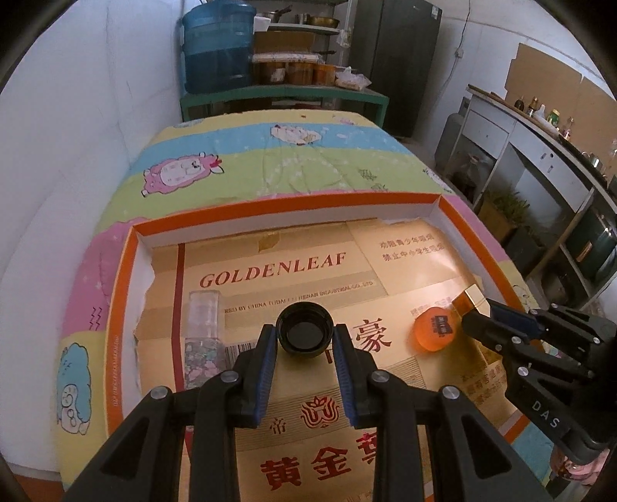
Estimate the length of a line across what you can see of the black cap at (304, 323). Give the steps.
True size ≈ 2.9 cm
Endpoints: (299, 355), (309, 302)
Size in pixels = √((309 − 299)² + (355 − 302)²) = 54 px
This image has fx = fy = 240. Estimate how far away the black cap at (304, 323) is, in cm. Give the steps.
Depth = focal length × true size ÷ size in pixels = 240 × 2.9 ÷ 54 = 12.9 cm
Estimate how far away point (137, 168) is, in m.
0.28
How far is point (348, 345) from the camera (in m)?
0.10
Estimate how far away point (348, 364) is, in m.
0.09
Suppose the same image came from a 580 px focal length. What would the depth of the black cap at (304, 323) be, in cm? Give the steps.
Depth = focal length × true size ÷ size in pixels = 580 × 2.9 ÷ 54 = 31.1 cm
